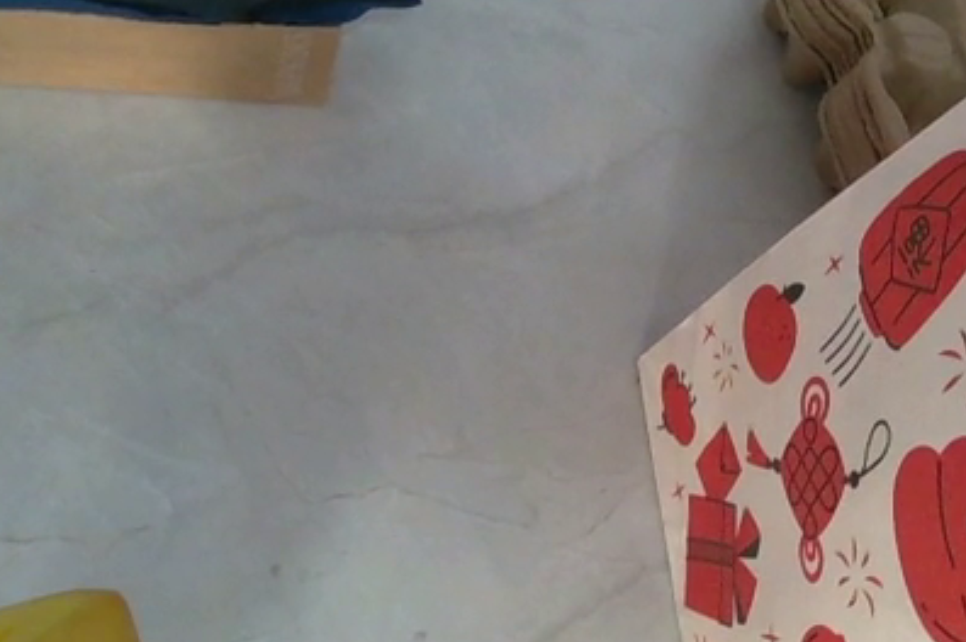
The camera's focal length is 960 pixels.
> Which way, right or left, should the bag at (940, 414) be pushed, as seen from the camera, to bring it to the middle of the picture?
left
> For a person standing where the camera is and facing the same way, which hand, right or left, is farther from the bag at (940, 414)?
left
